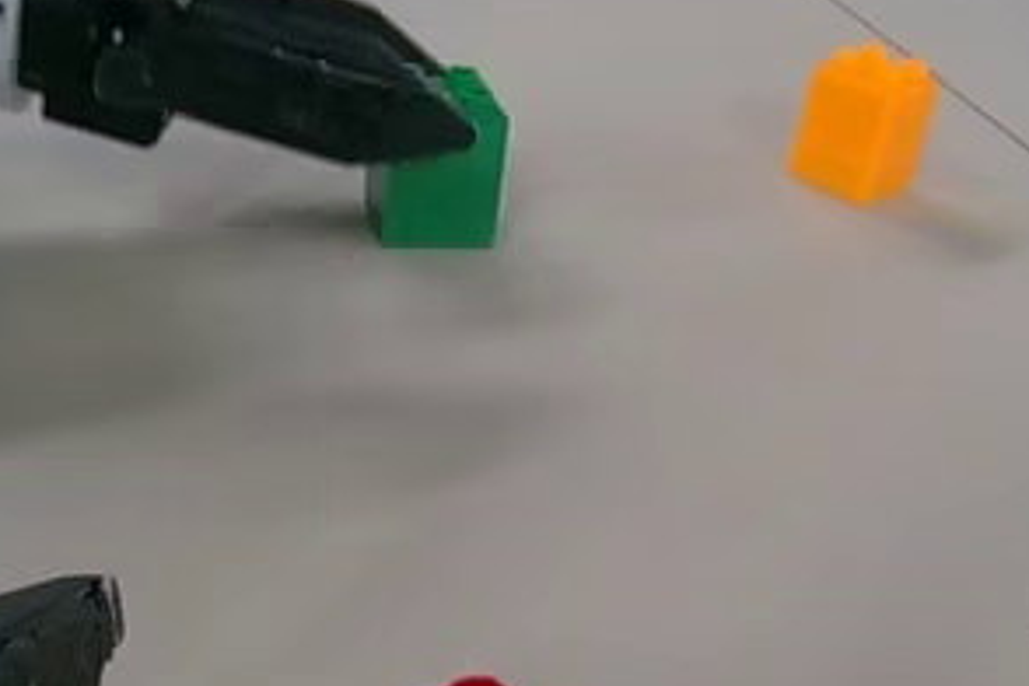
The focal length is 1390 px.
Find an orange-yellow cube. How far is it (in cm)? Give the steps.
Location: (873, 103)
Endpoints: (843, 196), (885, 51)
Span in pixels = √((885 - 843)² + (196 - 51)²) = 151 px
Real span ≈ 4.7 cm
Distance = focal length × real span / span in pixels = 1390 × 4.7 / 151 = 43.3 cm
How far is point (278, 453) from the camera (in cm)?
28.9
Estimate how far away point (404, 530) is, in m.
0.273
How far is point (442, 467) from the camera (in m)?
0.293
